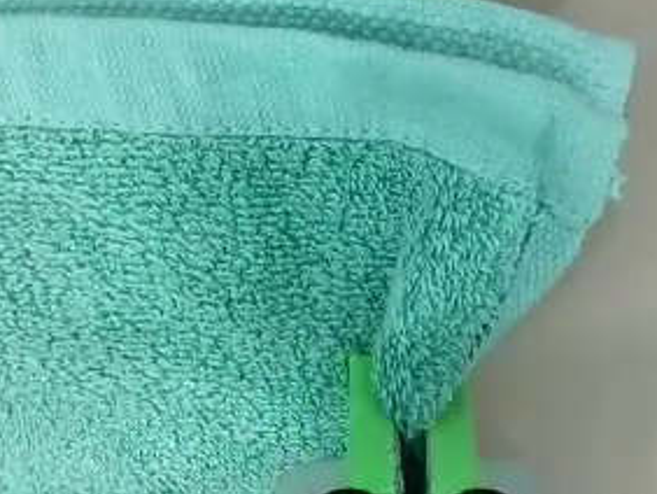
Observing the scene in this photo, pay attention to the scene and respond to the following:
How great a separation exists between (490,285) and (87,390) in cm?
8.0

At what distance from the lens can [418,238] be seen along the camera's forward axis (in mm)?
134

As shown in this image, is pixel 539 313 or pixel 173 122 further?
pixel 539 313

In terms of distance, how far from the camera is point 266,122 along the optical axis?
0.427 ft

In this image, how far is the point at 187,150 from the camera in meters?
0.14

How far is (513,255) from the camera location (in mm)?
131

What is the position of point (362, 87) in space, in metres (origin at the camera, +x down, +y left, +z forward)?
(-0.024, -0.005, 0.125)

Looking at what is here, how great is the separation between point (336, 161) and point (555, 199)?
0.114 ft

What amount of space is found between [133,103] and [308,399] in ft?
0.20

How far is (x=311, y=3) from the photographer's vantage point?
0.12 m

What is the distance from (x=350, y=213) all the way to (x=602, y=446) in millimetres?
79

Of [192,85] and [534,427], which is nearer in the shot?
[192,85]

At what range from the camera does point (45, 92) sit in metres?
0.13

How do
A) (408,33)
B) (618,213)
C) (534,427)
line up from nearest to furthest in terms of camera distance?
(408,33) < (618,213) < (534,427)

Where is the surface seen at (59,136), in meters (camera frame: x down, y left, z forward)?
(-0.018, 0.045, 0.136)

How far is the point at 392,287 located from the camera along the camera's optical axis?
13.8 cm

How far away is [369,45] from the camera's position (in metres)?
0.12

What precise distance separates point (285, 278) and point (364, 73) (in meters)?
0.04

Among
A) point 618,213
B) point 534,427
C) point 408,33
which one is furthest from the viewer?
point 534,427

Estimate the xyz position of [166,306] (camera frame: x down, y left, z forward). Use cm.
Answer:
(1.1, 2.9, 14.8)

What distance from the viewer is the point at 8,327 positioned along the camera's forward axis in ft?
0.51

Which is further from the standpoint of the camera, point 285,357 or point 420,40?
point 285,357
